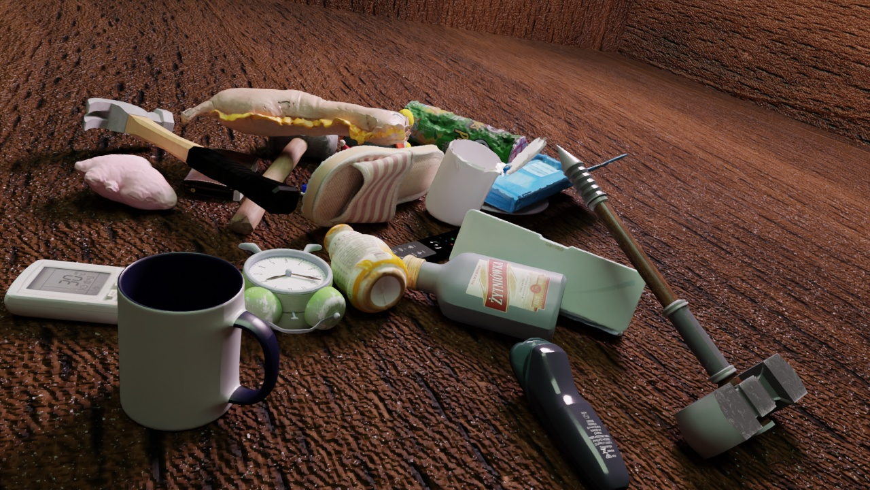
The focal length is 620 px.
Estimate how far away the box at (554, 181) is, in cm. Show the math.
Edge pixels: (505, 211), (627, 154)
Real size ≈ 20.3 cm
Size in the image = √((627 − 505)² + (211 − 154)²) = 135 px
Depth = focal length × real size ÷ size in the image = 620 × 20.3 ÷ 135 = 93.2 cm
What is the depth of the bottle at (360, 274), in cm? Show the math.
Edge pixels: (331, 227), (394, 306)
Real size ≈ 9.9 cm
Size in the image = √((394 − 331)² + (306 − 227)²) = 101 px
Depth = focal length × real size ÷ size in the image = 620 × 9.9 ÷ 101 = 60.8 cm
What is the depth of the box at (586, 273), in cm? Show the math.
Edge pixels: (455, 238), (636, 306)
Real size ≈ 21.2 cm
Size in the image = √((636 − 455)² + (306 − 238)²) = 193 px
Depth = focal length × real size ÷ size in the image = 620 × 21.2 ÷ 193 = 68.1 cm
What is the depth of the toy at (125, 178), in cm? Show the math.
Edge pixels: (74, 165), (177, 198)
Real size ≈ 12.0 cm
Size in the image = √((177 − 74)² + (198 − 165)²) = 108 px
Depth = focal length × real size ÷ size in the image = 620 × 12.0 ÷ 108 = 68.9 cm
